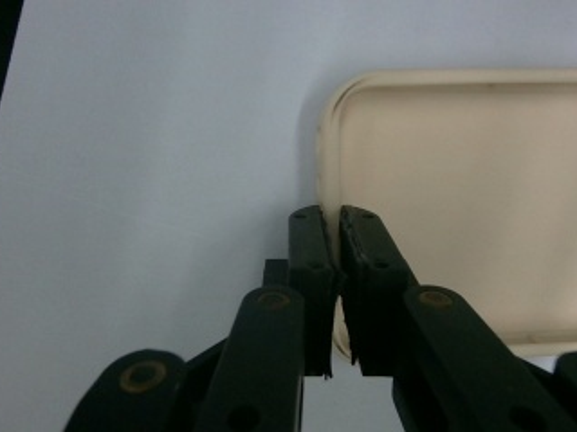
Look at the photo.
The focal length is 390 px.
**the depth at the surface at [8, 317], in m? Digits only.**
0.111

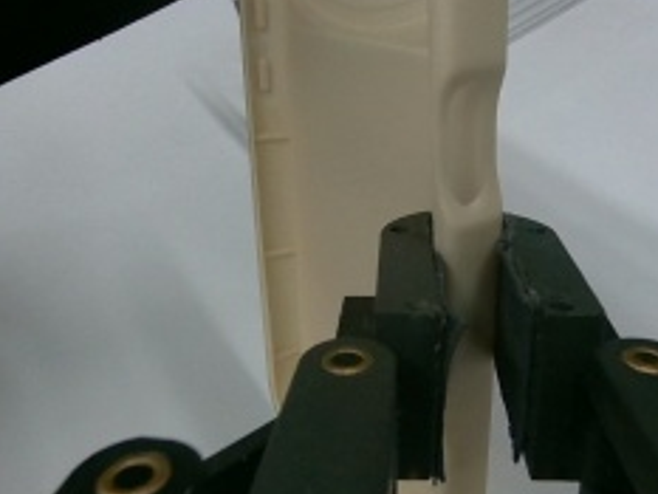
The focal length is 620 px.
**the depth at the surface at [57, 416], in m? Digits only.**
0.242

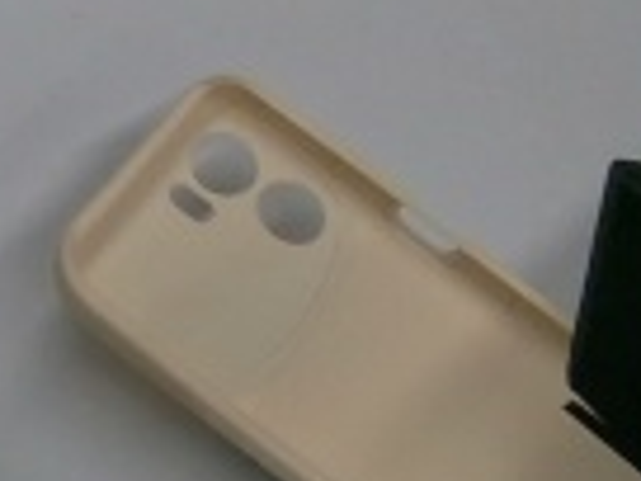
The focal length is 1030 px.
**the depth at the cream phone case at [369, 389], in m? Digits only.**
0.275

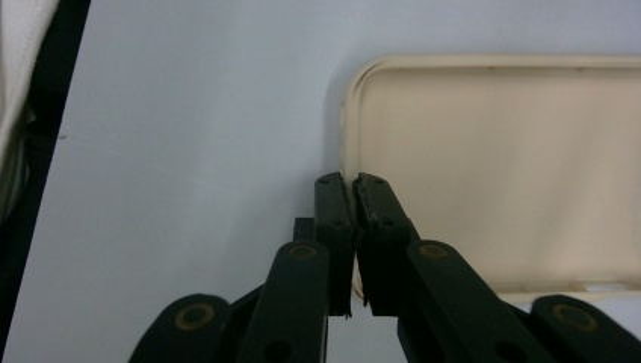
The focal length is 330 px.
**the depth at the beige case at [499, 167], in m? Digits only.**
0.099

